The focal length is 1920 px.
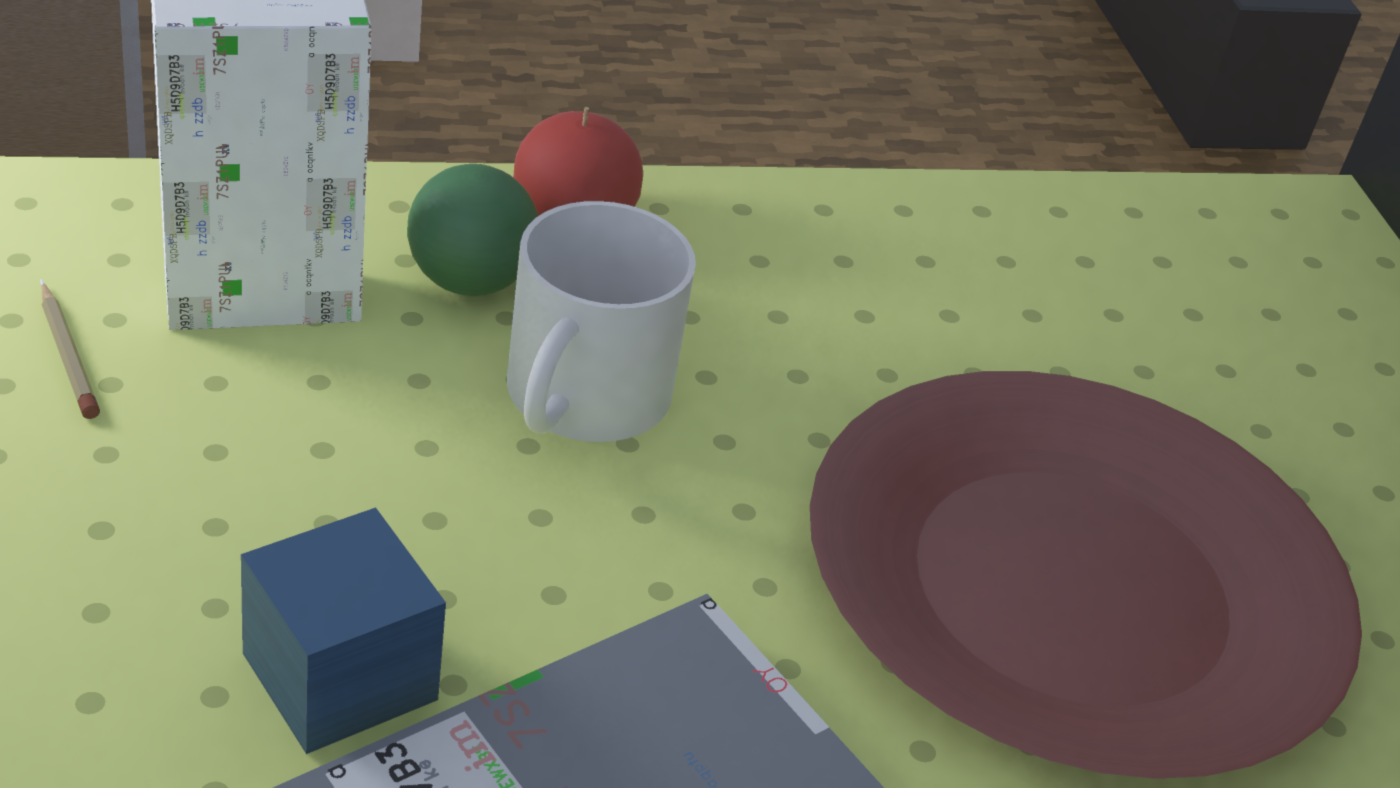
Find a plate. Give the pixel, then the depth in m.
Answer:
(1085, 574), 0.887 m

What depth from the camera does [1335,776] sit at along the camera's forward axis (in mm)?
821

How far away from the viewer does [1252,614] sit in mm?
879

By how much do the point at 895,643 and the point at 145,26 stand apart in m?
2.192

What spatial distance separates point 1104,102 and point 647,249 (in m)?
2.156

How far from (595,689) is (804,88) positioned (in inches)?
85.34

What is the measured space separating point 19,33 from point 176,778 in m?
1.241

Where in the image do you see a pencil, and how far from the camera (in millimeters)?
[69, 354], 896 millimeters

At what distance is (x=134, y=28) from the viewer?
2.028m

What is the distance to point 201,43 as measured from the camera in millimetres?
832

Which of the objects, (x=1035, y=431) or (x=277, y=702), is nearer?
(x=277, y=702)

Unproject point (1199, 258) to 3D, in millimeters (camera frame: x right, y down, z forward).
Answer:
(288, -78, 1105)

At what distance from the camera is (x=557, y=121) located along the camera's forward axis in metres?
1.005

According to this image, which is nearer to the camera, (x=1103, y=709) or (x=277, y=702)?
(x=277, y=702)

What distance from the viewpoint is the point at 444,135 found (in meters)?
2.629

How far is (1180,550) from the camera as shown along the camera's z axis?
90.9cm

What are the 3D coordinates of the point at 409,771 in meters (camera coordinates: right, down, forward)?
(-0.111, 0.144, 0.733)

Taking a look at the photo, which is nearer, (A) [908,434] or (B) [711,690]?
(B) [711,690]

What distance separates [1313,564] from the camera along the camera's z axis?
89.2 centimetres
